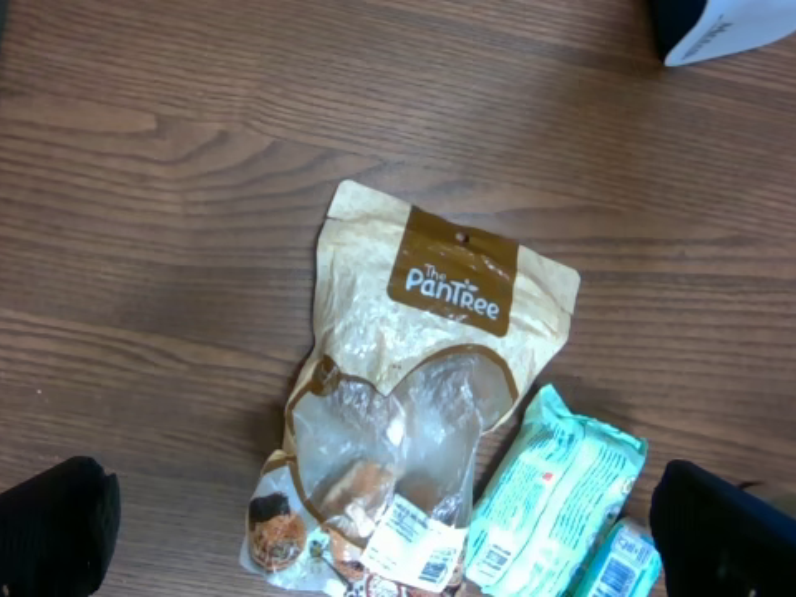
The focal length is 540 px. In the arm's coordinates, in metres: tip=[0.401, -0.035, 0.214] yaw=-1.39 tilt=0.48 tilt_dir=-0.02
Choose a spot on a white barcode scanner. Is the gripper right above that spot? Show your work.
White barcode scanner: at (707, 30)
Where the gripper would land: (328, 366)
Error right in the image ≈ 0.202 m
Error up in the image ≈ 0.185 m
Image right, in the arm's axes = (cos(yaw), sin(yaw)) = (cos(-1.39), sin(-1.39)) = (0.180, -0.984)
Image up, in the arm's axes = (-sin(yaw), cos(yaw)) = (0.984, 0.180)
Move = error right · image right + error up · image up = 0.202 · (0.180, -0.984) + 0.185 · (0.984, 0.180) = (0.218, -0.165) m
New position = tip + move = (0.401, -0.035) + (0.218, -0.165) = (0.619, -0.200) m
Distance to move = √(0.218² + (-0.165)²) = 0.273 m
Lined up (within 0.02 m)? 0.273 ≥ 0.02, so no
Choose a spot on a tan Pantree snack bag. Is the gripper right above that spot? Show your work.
Tan Pantree snack bag: at (445, 304)
Where the gripper would land: (328, 366)
Error right in the image ≈ 0.060 m
Error up in the image ≈ 0.034 m
Image right, in the arm's axes = (cos(yaw), sin(yaw)) = (cos(-1.39), sin(-1.39)) = (0.180, -0.984)
Image up, in the arm's axes = (-sin(yaw), cos(yaw)) = (0.984, 0.180)
Move = error right · image right + error up · image up = 0.060 · (0.180, -0.984) + 0.034 · (0.984, 0.180) = (0.044, -0.053) m
New position = tip + move = (0.401, -0.035) + (0.044, -0.053) = (0.445, -0.088) m
Distance to move = √(0.044² + (-0.053)²) = 0.069 m
Lined up (within 0.02 m)? 0.069 ≥ 0.02, so no
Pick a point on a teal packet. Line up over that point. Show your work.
Teal packet: at (559, 486)
Where the gripper would land: (328, 366)
Error right in the image ≈ 0.130 m
Error up in the image ≈ -0.068 m
Image right, in the arm's axes = (cos(yaw), sin(yaw)) = (cos(-1.39), sin(-1.39)) = (0.180, -0.984)
Image up, in the arm's axes = (-sin(yaw), cos(yaw)) = (0.984, 0.180)
Move = error right · image right + error up · image up = 0.130 · (0.180, -0.984) + (-0.068) · (0.984, 0.180) = (-0.044, -0.140) m
New position = tip + move = (0.401, -0.035) + (-0.044, -0.140) = (0.357, -0.175) m
Distance to move = √((-0.044)² + (-0.140)²) = 0.147 m
Lined up already (within 0.02 m)? 0.147 ≥ 0.02, so no
